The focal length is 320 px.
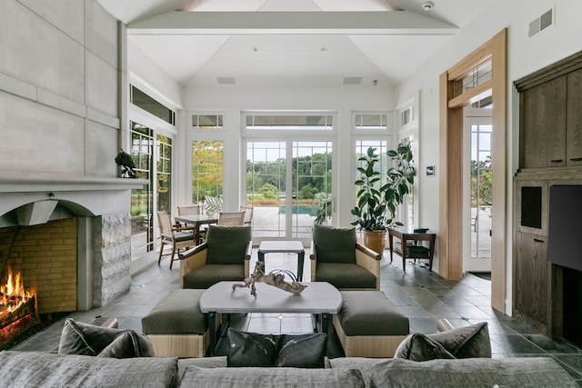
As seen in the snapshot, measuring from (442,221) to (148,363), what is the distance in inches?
189

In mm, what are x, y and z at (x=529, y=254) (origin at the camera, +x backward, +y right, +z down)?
(-3215, 2380, 608)

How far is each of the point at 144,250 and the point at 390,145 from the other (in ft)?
18.0

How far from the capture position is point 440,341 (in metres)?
1.42

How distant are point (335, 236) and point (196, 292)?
192 centimetres

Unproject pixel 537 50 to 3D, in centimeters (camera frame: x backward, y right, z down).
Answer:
(-313, 240, -140)

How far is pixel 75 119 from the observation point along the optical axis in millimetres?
3424

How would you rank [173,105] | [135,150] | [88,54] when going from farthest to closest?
[173,105], [135,150], [88,54]

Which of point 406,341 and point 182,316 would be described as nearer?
point 406,341

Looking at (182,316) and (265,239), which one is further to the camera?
(265,239)

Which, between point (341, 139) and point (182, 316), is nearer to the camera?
point (182, 316)

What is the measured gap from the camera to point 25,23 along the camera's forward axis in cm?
279

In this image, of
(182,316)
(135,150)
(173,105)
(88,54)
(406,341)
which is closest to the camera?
(406,341)

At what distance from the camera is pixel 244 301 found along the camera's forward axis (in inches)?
104

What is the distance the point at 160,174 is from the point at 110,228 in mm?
2644

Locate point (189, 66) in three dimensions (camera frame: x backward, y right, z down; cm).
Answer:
(-637, -200, -252)

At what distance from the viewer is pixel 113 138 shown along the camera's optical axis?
419 centimetres

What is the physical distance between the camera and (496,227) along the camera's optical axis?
3.74 meters

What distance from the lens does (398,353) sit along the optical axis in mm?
1407

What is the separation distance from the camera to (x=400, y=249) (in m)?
6.09

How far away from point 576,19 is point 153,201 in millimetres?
6212

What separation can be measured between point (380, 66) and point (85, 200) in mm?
5731

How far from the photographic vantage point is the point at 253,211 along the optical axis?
7258 mm
